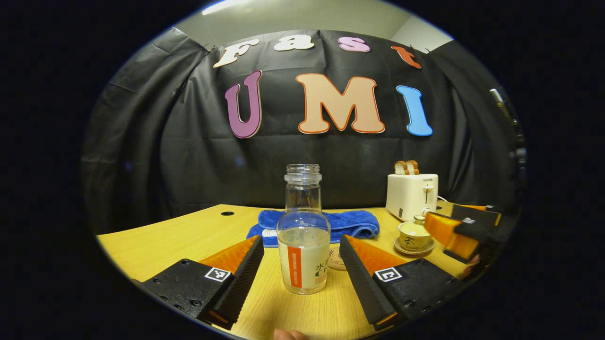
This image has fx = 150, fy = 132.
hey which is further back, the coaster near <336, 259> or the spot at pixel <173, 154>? The spot at pixel <173, 154>.
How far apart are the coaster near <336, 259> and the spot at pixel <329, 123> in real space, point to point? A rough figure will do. 53 cm.
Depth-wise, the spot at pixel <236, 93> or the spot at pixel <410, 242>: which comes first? The spot at pixel <410, 242>.
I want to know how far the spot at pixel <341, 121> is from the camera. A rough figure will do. 55 cm.
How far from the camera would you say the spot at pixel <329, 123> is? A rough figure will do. 57 cm.
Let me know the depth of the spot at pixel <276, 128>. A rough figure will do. 60 cm.
